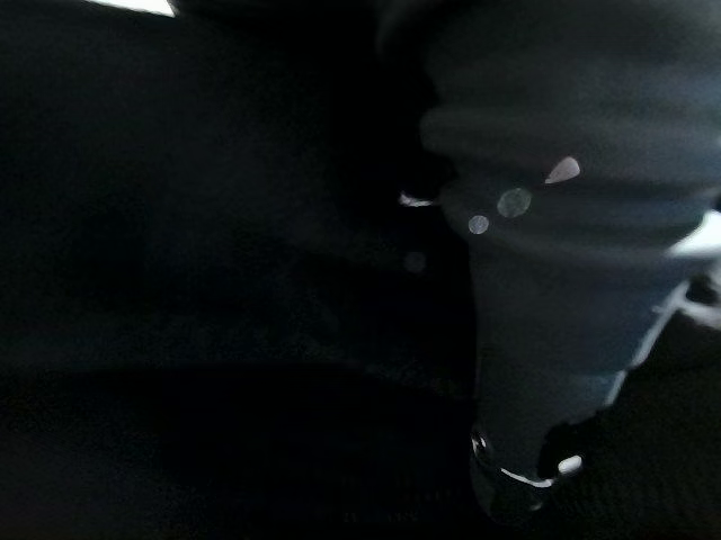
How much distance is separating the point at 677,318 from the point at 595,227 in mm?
48

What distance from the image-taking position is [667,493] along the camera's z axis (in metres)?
0.07

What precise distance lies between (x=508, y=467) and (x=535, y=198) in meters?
0.05

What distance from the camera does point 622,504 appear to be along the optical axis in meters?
0.08

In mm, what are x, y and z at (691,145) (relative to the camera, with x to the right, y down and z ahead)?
(45, -21, 51)

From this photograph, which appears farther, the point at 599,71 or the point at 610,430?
the point at 610,430

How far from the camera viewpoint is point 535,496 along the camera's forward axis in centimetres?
7.5

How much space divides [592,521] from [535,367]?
0.04 metres

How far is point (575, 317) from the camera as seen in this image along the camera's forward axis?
65 mm

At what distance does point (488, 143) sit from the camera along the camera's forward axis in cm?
6.0

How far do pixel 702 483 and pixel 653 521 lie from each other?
0.01 meters

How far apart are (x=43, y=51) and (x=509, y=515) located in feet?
0.50

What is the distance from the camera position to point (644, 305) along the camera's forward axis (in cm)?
6.2

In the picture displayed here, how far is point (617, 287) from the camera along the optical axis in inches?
2.37

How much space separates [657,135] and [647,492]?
7.2 cm

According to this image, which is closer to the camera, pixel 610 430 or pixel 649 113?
pixel 649 113

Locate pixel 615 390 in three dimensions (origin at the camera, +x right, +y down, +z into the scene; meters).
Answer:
(0.046, 0.019, 0.067)

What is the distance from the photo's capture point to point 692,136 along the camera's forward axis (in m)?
0.05

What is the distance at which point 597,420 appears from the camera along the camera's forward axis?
0.227 feet

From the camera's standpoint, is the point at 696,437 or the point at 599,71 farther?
the point at 696,437

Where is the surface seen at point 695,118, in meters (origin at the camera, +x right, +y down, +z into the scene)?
(0.045, -0.024, 0.049)
